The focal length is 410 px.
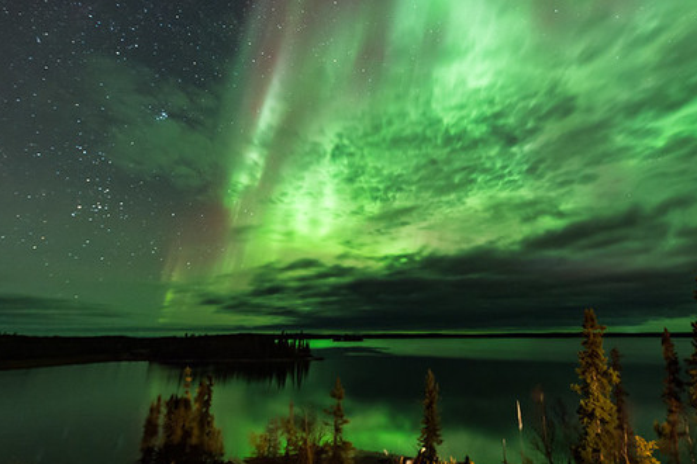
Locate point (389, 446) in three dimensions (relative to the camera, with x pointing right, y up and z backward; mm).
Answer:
(6906, -33025, -64431)

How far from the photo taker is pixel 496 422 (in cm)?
7792

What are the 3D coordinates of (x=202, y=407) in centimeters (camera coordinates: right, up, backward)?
(-1543, -1911, -4758)

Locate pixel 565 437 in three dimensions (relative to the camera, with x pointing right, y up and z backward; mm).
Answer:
(32098, -30187, -58577)

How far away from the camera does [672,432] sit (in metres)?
39.9

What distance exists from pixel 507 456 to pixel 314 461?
43000mm

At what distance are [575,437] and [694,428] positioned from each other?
2354 cm

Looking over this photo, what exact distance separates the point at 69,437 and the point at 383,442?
55155 millimetres

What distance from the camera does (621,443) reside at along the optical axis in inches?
1832

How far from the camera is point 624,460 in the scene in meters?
46.1

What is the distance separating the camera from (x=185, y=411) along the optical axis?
4838cm

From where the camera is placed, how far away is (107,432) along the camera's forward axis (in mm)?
82197

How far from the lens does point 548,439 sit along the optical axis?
60.1 m

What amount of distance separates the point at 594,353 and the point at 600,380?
99.6 inches

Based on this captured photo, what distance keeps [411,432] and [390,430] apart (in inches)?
156

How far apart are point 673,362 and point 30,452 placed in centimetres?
8956

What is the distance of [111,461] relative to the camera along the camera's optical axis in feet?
206

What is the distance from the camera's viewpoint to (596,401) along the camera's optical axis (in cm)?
3620
